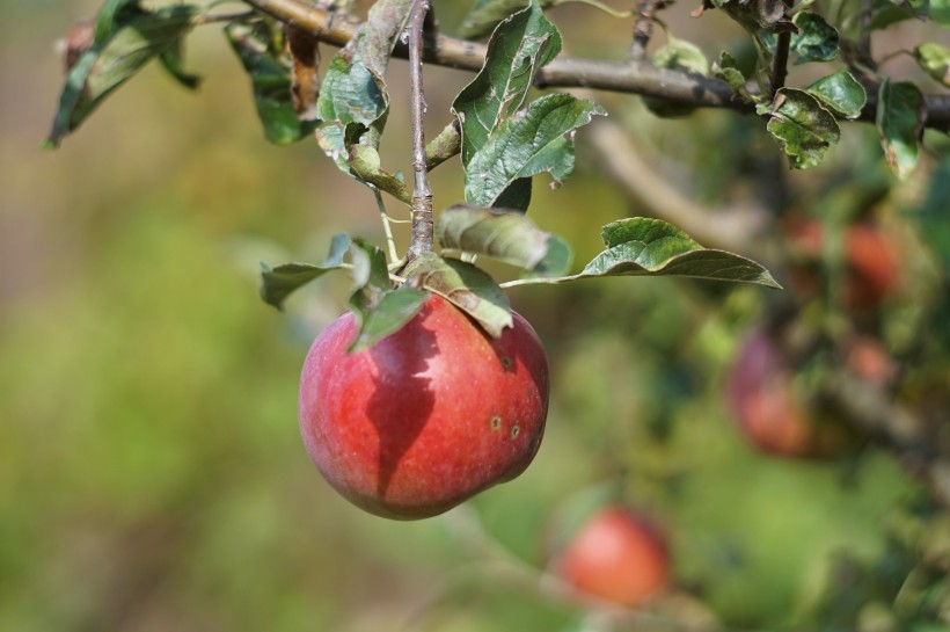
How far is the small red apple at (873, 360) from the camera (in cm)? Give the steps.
Endpoints: (870, 337), (870, 381)
True span ≈ 2.0 cm
Apparent span = 381 - 337 = 44 px
Focal length ≈ 3900 px
Depth = focal length * true span / apparent span = 3900 * 2.0 / 44 = 177.3 cm
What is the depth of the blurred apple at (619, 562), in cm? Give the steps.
Endpoints: (556, 563), (668, 562)
True span ≈ 5.8 cm
Apparent span = sqrt((668 - 556)^2 + (563 - 562)^2) = 112 px
Depth = focal length * true span / apparent span = 3900 * 5.8 / 112 = 202.0 cm
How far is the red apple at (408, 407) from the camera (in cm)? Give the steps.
Endpoints: (298, 407), (548, 407)
True span ≈ 6.9 cm
Apparent span = 548 - 298 = 250 px
Depth = focal length * true span / apparent span = 3900 * 6.9 / 250 = 107.6 cm
